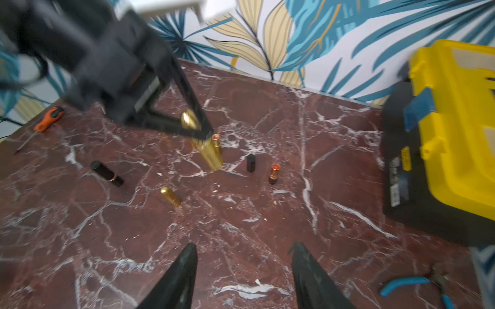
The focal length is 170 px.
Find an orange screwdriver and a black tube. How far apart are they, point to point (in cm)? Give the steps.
Orange screwdriver: pixel (49, 119), depth ≈ 49.7 cm
Black tube: pixel (107, 173), depth ≈ 36.5 cm
Offset across the image ≈ 30.1 cm
Depth offset = 49.7 - 36.5 = 13.2 cm
Total distance = √(offset across the image² + depth offset²) = √(30.1² + 13.2²) = 32.9 cm
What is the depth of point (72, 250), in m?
0.337
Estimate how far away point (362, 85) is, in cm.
52.8
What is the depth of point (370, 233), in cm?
34.3
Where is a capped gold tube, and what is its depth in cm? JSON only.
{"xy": [171, 196], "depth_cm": 34.2}
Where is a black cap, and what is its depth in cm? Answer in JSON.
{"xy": [251, 163], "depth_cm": 38.7}
